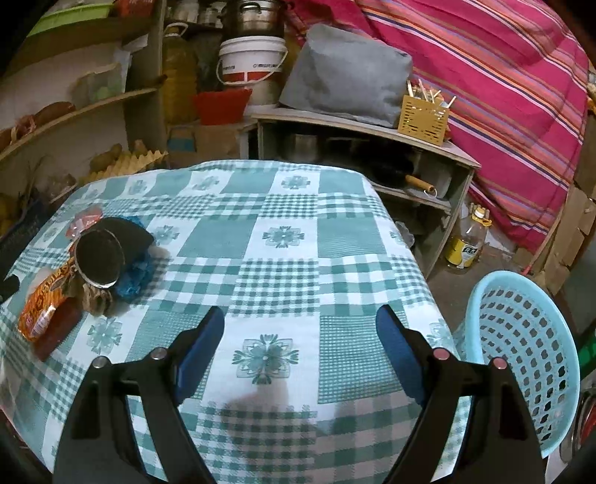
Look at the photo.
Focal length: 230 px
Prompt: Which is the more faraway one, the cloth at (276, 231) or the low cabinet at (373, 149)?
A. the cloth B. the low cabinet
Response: B

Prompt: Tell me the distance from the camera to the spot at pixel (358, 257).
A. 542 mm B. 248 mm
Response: B

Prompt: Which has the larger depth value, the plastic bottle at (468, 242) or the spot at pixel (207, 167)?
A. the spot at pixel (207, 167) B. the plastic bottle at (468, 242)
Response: B

